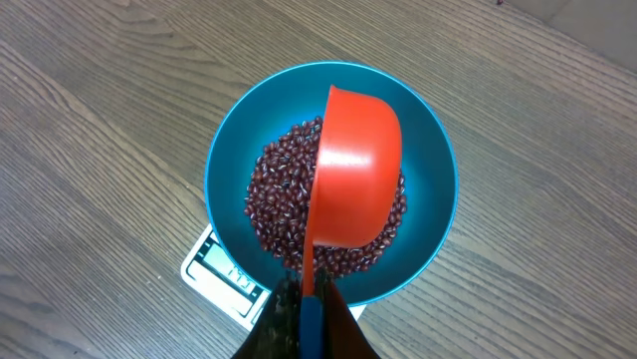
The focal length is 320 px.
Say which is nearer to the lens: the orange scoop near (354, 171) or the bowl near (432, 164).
the orange scoop
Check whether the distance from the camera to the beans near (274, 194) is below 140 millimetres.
no
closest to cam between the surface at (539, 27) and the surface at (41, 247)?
the surface at (41, 247)
